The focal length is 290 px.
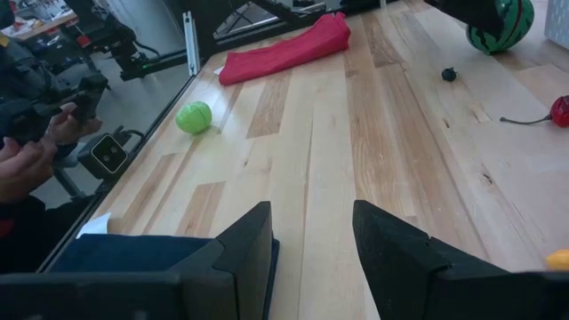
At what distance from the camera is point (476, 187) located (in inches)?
8.62

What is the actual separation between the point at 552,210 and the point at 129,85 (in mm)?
840

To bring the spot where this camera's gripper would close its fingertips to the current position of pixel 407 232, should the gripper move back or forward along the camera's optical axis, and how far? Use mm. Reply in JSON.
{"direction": "back", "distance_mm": 33}

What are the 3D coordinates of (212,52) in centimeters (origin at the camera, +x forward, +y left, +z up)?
(71.4, 18.2, 27.0)

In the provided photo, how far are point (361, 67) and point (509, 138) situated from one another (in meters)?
0.231

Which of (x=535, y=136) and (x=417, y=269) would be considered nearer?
(x=417, y=269)

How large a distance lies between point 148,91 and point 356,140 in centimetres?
55.2

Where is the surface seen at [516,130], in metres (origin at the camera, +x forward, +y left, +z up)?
(0.248, -0.201, 0.027)

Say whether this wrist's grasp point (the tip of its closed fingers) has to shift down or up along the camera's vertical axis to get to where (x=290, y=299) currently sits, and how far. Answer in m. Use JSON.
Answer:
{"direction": "down", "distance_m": 0.076}

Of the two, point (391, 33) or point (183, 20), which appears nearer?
point (391, 33)

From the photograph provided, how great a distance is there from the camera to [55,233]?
1.153 ft

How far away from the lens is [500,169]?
224 mm

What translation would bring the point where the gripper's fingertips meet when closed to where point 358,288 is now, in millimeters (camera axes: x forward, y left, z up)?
(81, -37, -65)

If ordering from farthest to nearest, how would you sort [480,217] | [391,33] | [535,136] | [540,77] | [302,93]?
[391,33]
[302,93]
[540,77]
[535,136]
[480,217]

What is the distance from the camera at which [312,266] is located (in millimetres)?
212

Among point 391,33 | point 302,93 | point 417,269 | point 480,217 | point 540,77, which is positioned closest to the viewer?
point 417,269

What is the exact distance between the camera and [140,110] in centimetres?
58.1

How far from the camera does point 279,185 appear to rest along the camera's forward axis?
0.949ft

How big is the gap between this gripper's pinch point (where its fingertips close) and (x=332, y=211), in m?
0.141

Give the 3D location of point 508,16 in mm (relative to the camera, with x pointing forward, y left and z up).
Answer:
(307, -239, 156)

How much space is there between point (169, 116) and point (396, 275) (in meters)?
0.508

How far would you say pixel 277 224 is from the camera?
0.828 feet

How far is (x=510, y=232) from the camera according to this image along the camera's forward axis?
187mm

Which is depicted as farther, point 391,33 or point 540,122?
point 391,33

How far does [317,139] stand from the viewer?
32.7cm

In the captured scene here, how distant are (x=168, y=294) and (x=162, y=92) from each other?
2.186 feet

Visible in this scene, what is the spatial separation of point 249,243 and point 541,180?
23.7cm
